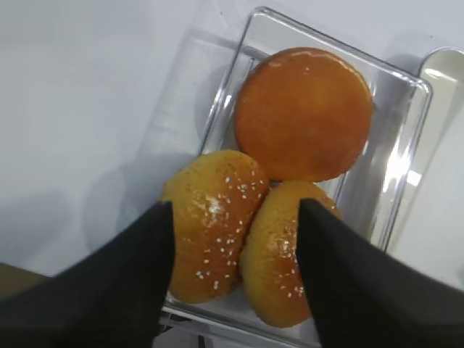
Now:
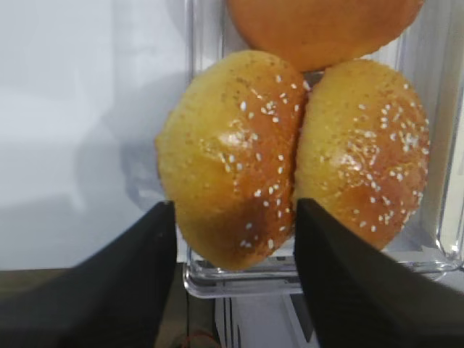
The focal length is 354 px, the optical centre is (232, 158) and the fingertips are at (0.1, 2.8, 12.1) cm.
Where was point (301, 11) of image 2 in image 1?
[278, 140]
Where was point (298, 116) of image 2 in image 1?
[259, 201]
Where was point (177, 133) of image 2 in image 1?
[182, 182]
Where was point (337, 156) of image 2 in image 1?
[276, 232]
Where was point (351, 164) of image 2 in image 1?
[284, 241]
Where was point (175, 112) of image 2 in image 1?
[184, 170]
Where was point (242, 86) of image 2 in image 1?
[230, 168]
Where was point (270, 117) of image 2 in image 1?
[241, 193]
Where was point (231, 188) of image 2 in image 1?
[203, 228]
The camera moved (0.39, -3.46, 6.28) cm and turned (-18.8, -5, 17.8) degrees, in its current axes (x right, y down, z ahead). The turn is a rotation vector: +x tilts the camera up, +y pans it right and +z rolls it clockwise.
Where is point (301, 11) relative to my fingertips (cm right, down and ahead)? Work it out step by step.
In image 1: (278, 140)
Lens distortion: small
With the camera's turn undone = (278, 140) rotated by (18.8, 5, -17.8) degrees = (287, -3)
Parallax in x = 287 - 301 = -14 px
Pixels from centre = 287 - 232 = 55 px
Depth = (focal length * move right - pixels from centre * move ahead) / parallax = (354 * 0.39 - 55 * 6.28) / (-14) = (138.06 - 345.4) / (-14) = -207.34 / (-14) = 14.8 cm
Right of the camera = (x - centre x) * depth / focal length = (301 - 232) * 14.8 / 354 = 2.9 cm
Down from the camera = (y - centre y) * depth / focal length = (11 - 158) * 14.8 / 354 = -6.1 cm
From the fingertips = (right, down, depth) - fingertips = (2.9, -6.1, 14.8) - (0.1, 2.8, 12.1) = (2.8, -8.9, 2.7) cm
Would closing now pinch that exact spot? no
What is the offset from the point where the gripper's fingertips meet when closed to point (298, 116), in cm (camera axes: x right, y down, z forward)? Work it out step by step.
In image 1: (259, 201)
Lens distortion: small
With the camera's turn undone = (259, 201) rotated by (18.8, 5, -17.8) degrees = (285, 70)
Parallax in y = 70 - 116 = -46 px
Pixels from centre = 70 - 158 = -88 px
Depth = (focal length * move down - pixels from centre * move ahead) / parallax = (354 * (-3.46) - (-88) * 6.28) / (-46) = (-1224.84 - (-552.64)) / (-46) = -672.2 / (-46) = 14.6 cm
Right of the camera = (x - centre x) * depth / focal length = (298 - 232) * 14.6 / 354 = 2.7 cm
Down from the camera = (y - centre y) * depth / focal length = (116 - 158) * 14.6 / 354 = -1.7 cm
From the fingertips = (right, down, depth) - fingertips = (2.7, -1.7, 14.6) - (0.1, 2.8, 12.1) = (2.6, -4.5, 2.5) cm
Would closing now pinch that exact spot? no
